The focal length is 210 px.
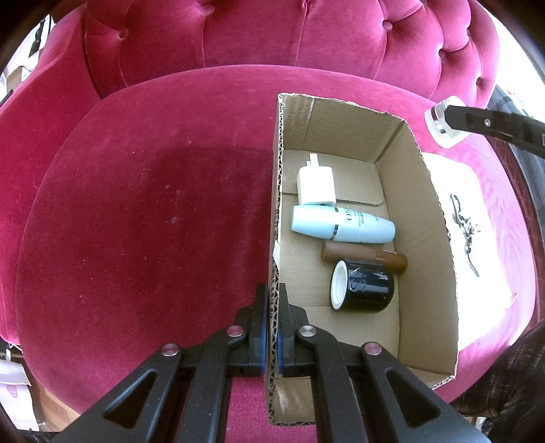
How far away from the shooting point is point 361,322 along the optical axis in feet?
0.457

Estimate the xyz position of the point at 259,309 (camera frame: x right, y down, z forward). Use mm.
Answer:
(-4, 34, 91)

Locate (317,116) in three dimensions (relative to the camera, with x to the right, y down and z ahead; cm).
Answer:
(4.1, -10.0, 15.4)

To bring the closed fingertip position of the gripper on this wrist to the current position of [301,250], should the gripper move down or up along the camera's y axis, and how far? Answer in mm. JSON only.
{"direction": "up", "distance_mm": 23}

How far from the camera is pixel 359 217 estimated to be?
0.146 m

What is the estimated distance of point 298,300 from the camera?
0.143 meters

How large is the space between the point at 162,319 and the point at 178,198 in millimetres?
104

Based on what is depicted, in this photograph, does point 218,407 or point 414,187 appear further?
point 414,187

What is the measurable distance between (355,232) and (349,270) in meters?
0.035

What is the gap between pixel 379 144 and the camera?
0.171 metres

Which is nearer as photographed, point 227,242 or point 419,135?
point 227,242

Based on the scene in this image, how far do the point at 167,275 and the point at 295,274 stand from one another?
9.8 cm

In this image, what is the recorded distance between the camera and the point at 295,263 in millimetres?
153

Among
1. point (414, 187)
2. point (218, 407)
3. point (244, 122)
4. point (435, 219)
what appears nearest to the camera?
point (218, 407)

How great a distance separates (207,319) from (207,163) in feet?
0.464

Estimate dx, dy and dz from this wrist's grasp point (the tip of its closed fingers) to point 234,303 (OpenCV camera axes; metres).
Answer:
(-0.024, 0.014, 0.012)

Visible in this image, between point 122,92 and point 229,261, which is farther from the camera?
point 122,92

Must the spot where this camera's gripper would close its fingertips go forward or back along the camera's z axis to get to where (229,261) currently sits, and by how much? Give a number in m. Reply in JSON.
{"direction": "forward", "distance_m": 0.024}

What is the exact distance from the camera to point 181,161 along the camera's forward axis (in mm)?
190

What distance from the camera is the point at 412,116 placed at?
0.258 m

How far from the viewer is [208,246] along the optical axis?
15.8 cm

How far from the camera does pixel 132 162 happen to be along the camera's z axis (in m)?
0.191

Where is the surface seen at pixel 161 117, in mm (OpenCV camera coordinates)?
(-145, -158, 222)

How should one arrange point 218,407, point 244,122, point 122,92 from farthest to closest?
1. point 122,92
2. point 244,122
3. point 218,407

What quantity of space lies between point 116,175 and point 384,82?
527 millimetres

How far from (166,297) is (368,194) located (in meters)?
0.196

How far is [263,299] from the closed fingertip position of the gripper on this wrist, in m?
0.032
